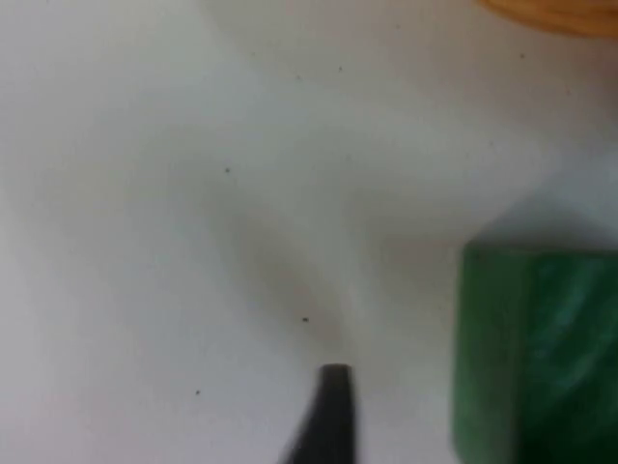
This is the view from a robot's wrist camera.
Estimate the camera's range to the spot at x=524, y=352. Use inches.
around 4.2 inches
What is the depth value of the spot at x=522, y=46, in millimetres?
around 147 millimetres
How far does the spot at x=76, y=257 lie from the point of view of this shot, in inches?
around 6.0 inches
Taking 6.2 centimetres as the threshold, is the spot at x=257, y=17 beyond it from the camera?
yes
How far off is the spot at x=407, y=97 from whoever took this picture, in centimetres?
around 14.8 centimetres
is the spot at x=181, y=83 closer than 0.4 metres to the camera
yes
